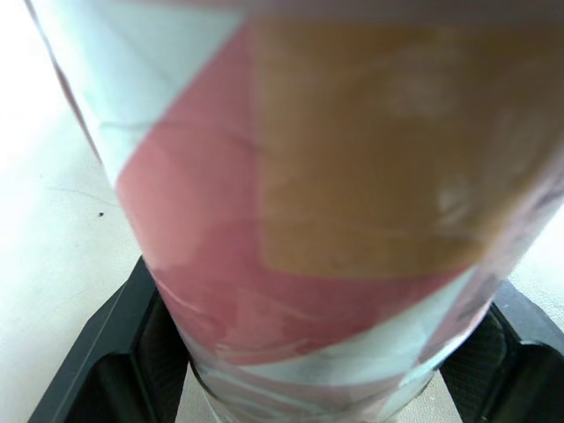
So how far away from us is the spot at <16, 333> in this picture?
~4.0 in

which of the spot at <47, 239> and the spot at <129, 280> does the camera see from farther away
The spot at <47, 239>

distance from camera to the spot at <450, 383>?
~2.9 in

